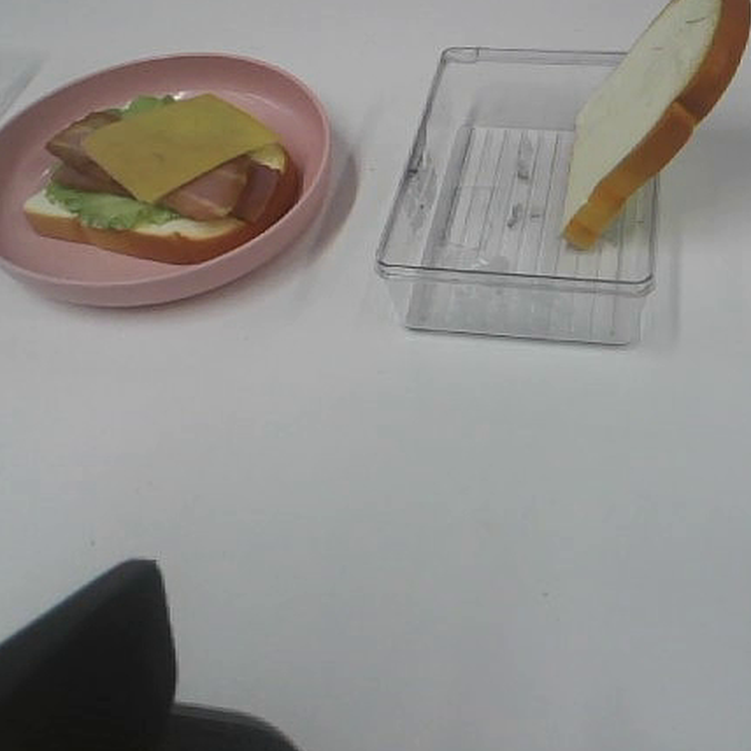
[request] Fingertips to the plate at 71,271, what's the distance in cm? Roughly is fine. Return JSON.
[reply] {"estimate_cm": 44}
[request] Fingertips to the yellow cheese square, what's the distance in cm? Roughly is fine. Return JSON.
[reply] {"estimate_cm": 45}
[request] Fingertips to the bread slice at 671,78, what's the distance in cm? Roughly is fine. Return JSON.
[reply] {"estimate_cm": 35}
